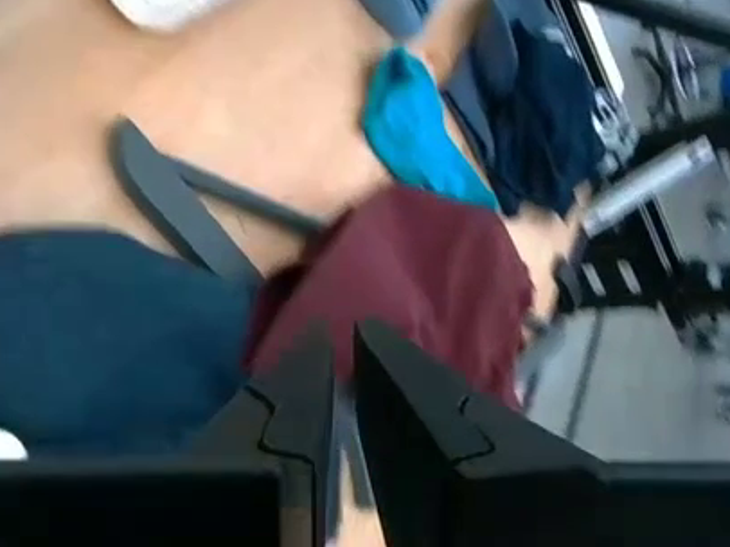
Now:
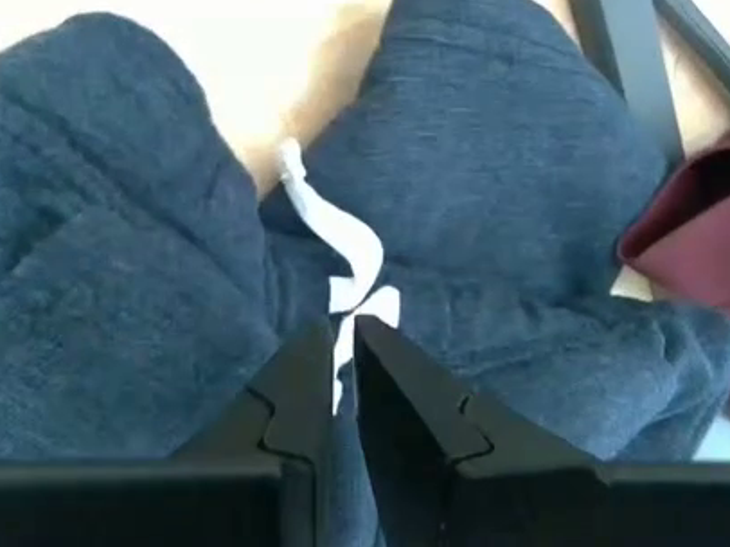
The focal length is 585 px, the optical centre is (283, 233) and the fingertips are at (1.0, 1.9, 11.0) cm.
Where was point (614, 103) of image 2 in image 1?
[182, 273]
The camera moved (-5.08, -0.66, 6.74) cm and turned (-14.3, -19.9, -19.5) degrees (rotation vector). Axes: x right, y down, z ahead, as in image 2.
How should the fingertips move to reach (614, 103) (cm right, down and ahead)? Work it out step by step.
Same point in image 1: (182, 273)
Lens distortion: small
Corrected for the turn = (182, 273) rotated by (14.3, 19.9, 19.5) degrees = (402, 125)
Shift in x = 402 - 614 = -212 px
Pixels from centre = 402 - 283 = 119 px
Depth = (focal length * move right - pixels from centre * move ahead) / shift = (585 * (-5.08) - 119 * 6.74) / (-212) = (-2971.8 - 802.06) / (-212) = -3773.86 / (-212) = 17.8 cm
Right of the camera = (x - centre x) * depth / focal length = (614 - 283) * 17.8 / 585 = 10.1 cm
Down from the camera = (y - centre y) * depth / focal length = (103 - 233) * 17.8 / 585 = -4.0 cm
From the fingertips = (right, down, depth) - fingertips = (10.1, -4.0, 17.8) - (1.0, 1.9, 11.0) = (9.1, -5.9, 6.8) cm
Would closing now pinch that exact spot? no
